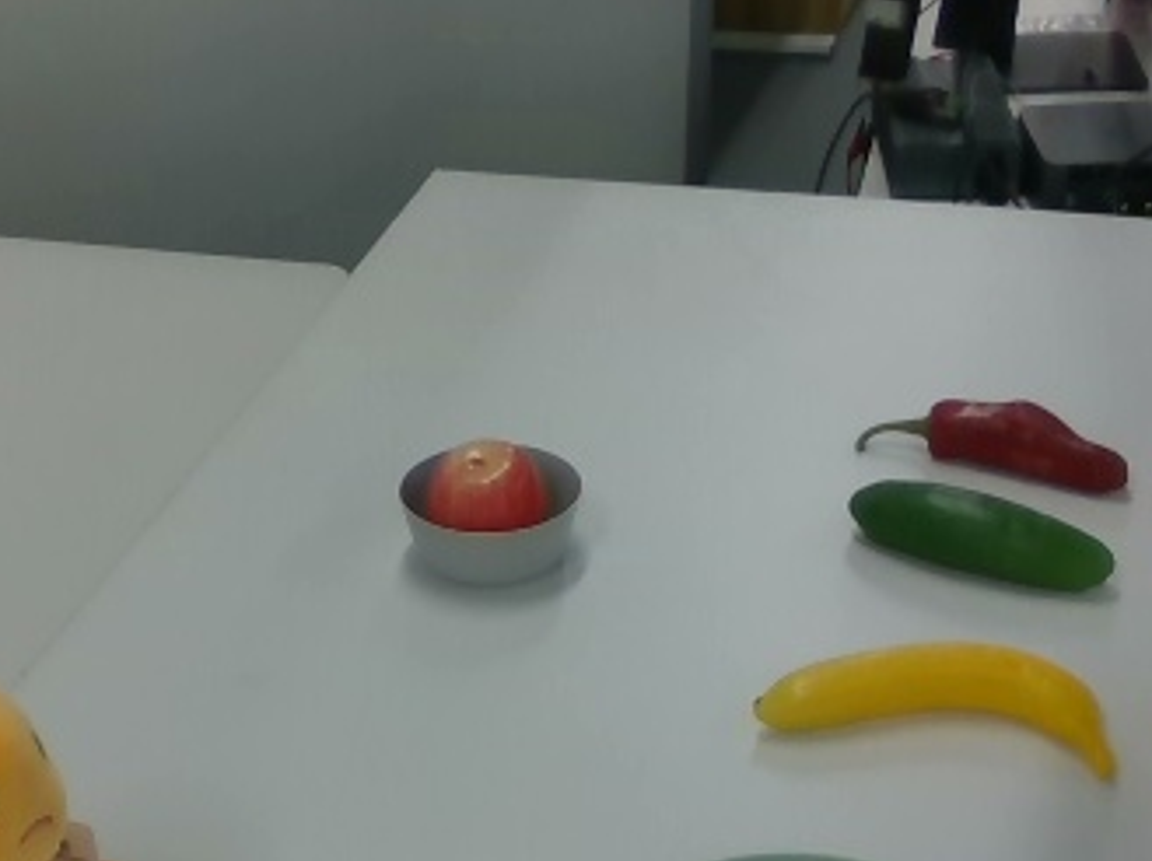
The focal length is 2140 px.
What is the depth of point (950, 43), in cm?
106.0
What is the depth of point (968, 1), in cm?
104.7
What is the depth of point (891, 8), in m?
0.971
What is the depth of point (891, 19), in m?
0.973
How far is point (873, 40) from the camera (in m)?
0.981
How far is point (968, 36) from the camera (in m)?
1.053
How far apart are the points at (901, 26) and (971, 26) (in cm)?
9.4
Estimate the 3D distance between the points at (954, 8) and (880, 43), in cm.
10.0
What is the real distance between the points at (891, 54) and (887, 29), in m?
0.011
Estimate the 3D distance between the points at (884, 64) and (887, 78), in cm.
0.9
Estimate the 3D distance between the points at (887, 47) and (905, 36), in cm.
1.0
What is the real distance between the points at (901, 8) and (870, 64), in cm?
2.8
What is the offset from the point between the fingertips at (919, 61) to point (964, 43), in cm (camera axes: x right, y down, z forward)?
3.0, -1.7, 2.7
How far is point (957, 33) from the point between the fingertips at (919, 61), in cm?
4.4
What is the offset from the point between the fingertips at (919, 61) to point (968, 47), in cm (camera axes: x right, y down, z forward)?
3.2, -1.5, 2.6
